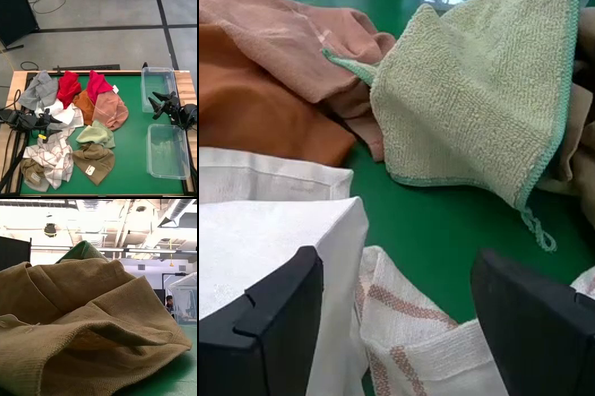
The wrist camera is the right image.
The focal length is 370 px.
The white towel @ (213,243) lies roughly 3.2 in from the fingertips.
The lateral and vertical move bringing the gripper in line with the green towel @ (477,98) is 2.1 in to the right and 1.6 in up.
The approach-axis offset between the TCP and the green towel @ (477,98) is 4.6 in.
